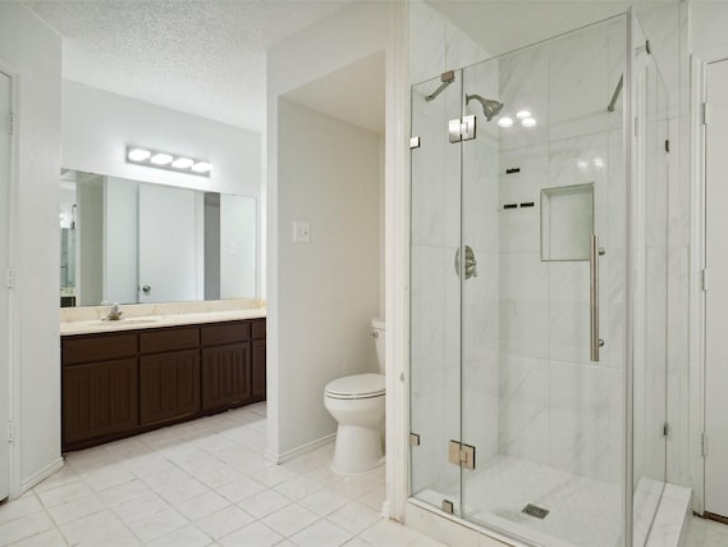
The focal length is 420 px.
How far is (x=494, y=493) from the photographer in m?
1.88

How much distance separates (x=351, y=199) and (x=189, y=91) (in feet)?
5.15

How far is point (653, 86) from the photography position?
1696 millimetres

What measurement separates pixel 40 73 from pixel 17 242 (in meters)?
0.97

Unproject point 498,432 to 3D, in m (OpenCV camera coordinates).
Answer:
(0.72, 0.85, 2.23)

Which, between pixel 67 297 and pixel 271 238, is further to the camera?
pixel 67 297

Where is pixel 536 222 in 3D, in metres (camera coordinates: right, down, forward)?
(0.89, -0.26, 2.13)

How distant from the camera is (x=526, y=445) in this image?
2.24m

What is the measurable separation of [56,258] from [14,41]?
114 cm

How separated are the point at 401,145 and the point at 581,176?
890 mm

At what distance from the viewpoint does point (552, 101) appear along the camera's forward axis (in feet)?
6.85

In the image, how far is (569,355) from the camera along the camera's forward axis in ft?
6.92

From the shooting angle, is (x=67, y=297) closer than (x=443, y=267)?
No

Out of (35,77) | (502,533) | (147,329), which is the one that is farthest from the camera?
(147,329)

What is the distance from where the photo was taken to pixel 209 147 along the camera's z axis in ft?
13.0

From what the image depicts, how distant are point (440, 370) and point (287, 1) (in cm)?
203

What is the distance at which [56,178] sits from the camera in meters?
2.51

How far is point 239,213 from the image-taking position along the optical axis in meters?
4.16

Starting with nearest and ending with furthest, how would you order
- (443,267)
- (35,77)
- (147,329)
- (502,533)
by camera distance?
(502,533), (443,267), (35,77), (147,329)

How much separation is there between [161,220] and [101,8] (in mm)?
1704

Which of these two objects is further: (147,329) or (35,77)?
(147,329)

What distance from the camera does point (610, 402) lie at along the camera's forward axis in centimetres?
186

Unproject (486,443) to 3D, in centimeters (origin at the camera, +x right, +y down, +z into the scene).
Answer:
(62, 86, 212)
